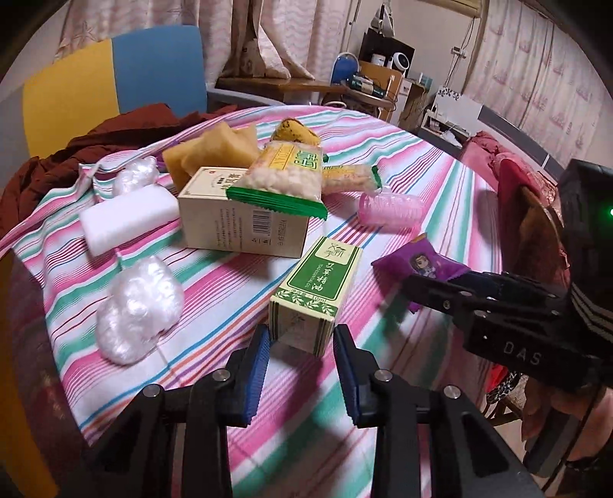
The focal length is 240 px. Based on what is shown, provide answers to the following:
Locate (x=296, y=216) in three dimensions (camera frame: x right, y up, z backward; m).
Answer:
(-0.003, 0.035, -0.158)

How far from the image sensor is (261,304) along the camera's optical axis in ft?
0.506

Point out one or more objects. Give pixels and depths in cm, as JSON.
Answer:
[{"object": "big beige box", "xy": [238, 218], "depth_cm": 15.9}, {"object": "green box", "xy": [316, 285], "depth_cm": 11.6}, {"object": "snack bag", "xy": [286, 180], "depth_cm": 13.5}]

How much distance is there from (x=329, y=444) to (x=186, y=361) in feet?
0.308

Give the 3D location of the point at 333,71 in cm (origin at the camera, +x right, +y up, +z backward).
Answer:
(24.7, 147.3, -129.2)

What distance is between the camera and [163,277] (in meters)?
0.126

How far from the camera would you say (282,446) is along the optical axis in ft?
0.318

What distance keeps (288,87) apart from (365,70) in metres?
1.396

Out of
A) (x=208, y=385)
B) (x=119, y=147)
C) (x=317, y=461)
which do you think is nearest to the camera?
(x=208, y=385)

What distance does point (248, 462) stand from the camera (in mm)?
88

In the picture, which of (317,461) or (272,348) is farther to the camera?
(272,348)

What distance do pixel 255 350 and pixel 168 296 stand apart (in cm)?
7.0

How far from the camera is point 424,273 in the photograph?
0.154 m

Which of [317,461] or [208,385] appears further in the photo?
[317,461]

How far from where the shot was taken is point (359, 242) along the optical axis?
211 mm

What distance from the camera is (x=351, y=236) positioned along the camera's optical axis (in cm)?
21.5

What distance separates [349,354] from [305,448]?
63mm

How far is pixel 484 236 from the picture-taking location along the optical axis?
26.1 cm
